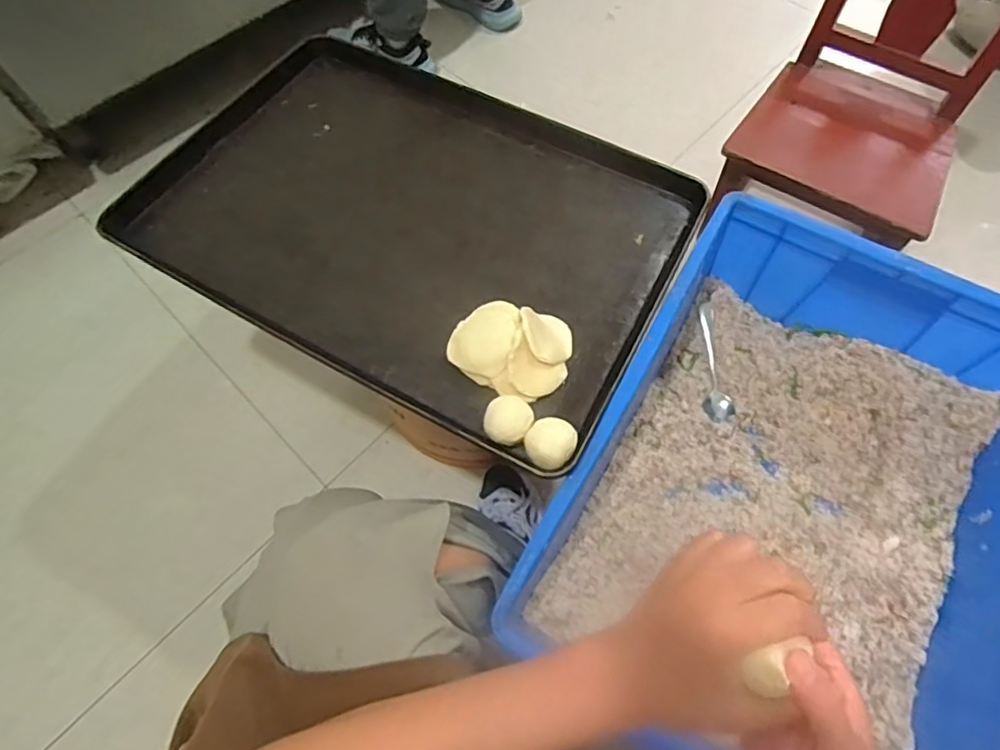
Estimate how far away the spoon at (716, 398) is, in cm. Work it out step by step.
Opposite edges: (699, 306), (726, 422)
Real size parallel to the image plane ≈ 15.6 cm
Apparent size = √((726 - 699)² + (422 - 306)²) = 119 px
Focal length ≈ 590 px
Distance from the camera = focal length × real size / apparent size = 590 × 15.6 / 119 = 77.3 cm
